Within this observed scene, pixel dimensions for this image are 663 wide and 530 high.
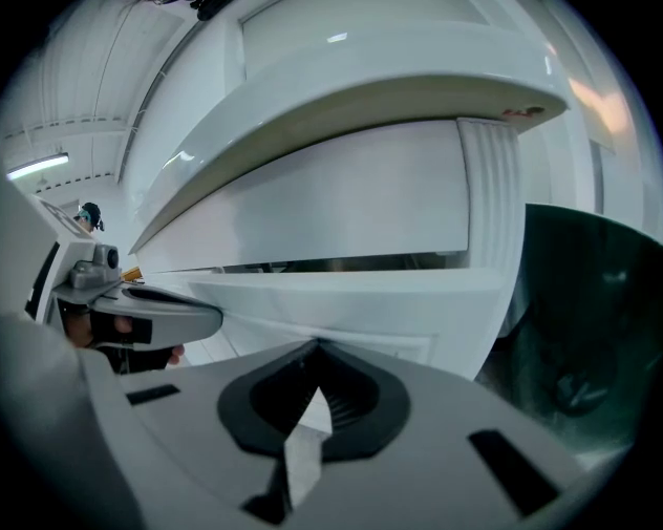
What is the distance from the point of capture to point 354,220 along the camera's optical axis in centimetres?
11.1

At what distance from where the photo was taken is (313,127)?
78mm

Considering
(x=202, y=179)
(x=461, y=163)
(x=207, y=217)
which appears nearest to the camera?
(x=461, y=163)

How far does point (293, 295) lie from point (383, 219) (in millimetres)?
81

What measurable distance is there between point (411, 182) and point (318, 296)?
0.096 metres

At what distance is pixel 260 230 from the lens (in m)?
0.138

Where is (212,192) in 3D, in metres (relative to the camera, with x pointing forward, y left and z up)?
(0.138, 0.128, 0.079)

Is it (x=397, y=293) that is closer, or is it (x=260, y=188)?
(x=397, y=293)

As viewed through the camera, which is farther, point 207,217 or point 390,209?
point 207,217

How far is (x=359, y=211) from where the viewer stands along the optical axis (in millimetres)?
107

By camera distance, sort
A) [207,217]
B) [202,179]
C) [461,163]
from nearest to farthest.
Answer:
[461,163], [202,179], [207,217]

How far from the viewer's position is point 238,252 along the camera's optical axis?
0.516 ft

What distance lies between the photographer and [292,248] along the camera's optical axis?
134 millimetres

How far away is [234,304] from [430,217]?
16.9cm

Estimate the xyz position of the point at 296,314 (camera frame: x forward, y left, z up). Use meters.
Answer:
(0.110, 0.025, -0.036)

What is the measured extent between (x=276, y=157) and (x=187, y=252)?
0.720 feet

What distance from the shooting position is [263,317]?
12.0cm

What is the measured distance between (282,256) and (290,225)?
30mm

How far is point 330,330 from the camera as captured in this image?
0.105 meters

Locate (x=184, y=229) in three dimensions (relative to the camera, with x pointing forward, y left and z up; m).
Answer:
(0.184, 0.223, 0.055)

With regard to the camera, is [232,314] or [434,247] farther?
[232,314]

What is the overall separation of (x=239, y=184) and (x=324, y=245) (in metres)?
0.100

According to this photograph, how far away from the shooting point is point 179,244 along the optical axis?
0.665 feet
